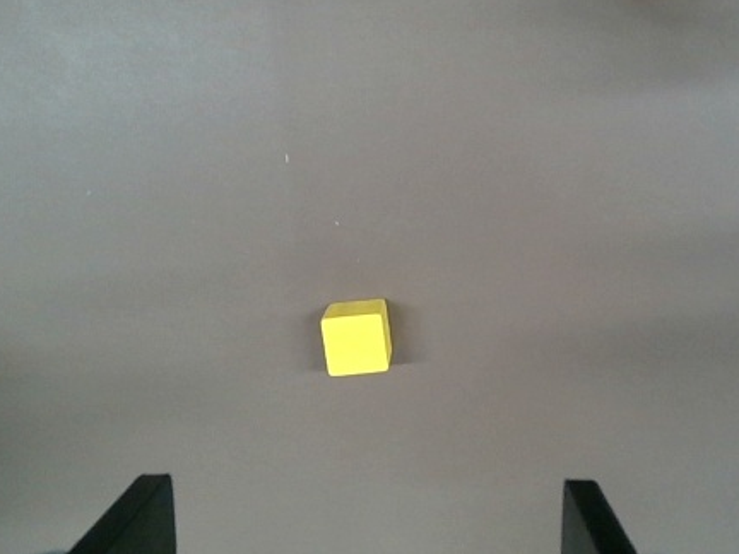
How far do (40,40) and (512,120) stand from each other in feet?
1.287

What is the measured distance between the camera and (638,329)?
22.13 inches

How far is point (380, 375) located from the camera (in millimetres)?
595

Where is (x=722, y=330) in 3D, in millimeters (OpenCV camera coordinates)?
(308, 47, 555)

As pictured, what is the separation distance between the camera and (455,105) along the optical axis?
20.98 inches

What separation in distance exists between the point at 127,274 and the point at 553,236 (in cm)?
37.1

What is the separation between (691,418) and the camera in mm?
576

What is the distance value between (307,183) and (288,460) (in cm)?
25.7

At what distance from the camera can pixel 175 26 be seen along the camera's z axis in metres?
0.540

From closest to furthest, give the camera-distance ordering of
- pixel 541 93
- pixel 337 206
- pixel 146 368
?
pixel 541 93, pixel 337 206, pixel 146 368

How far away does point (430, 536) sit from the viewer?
62.9 centimetres

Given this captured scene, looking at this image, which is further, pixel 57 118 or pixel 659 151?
pixel 57 118

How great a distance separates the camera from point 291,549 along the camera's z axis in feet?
2.120

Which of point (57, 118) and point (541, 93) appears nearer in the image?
point (541, 93)

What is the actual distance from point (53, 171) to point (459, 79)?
35.2cm

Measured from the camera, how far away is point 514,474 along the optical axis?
0.606 meters

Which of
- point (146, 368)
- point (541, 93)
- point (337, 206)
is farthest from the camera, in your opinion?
point (146, 368)

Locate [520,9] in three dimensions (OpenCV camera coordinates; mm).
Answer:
(120, -213, 510)

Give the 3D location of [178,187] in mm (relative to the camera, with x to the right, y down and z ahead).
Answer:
(-161, -77, 572)

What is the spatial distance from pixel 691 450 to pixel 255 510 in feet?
1.337

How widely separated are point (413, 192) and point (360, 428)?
220mm

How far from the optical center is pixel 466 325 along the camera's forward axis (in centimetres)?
57.7

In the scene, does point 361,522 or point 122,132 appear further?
point 361,522
